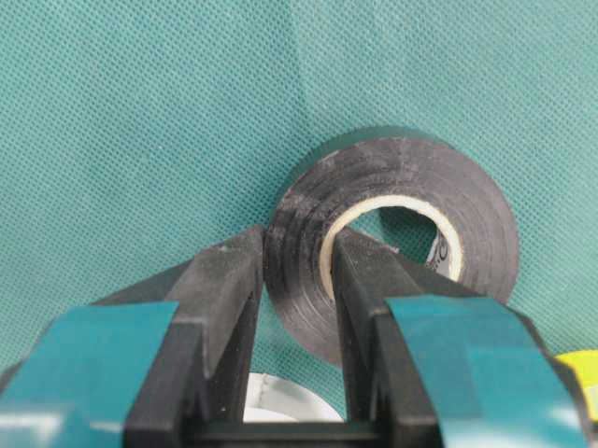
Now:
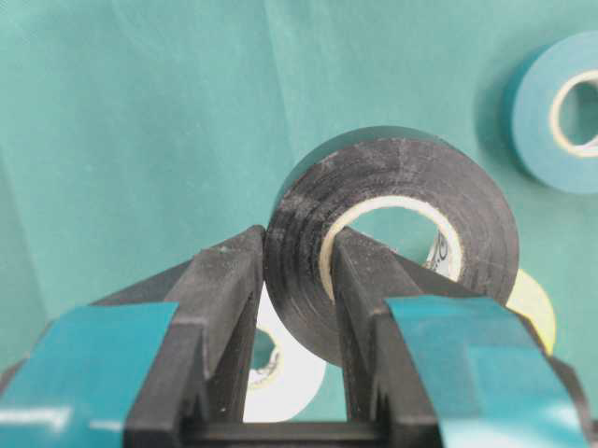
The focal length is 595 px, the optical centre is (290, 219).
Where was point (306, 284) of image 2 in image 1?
moved
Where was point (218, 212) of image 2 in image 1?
hidden
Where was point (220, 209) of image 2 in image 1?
hidden
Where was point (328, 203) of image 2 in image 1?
moved
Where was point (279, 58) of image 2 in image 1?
[305, 17]
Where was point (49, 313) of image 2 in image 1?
out of view
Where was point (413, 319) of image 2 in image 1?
on the gripper
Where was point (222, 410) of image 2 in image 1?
on the gripper
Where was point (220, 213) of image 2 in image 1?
hidden
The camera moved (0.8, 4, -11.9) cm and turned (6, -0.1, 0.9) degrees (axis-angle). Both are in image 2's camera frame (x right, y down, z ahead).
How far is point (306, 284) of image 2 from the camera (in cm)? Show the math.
Match in image 1: it moved, so can't triangulate
Estimated depth ≈ 14.8 cm
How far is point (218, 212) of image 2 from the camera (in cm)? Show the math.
Match in image 1: hidden, so can't triangulate
Estimated depth ≈ 29.4 cm
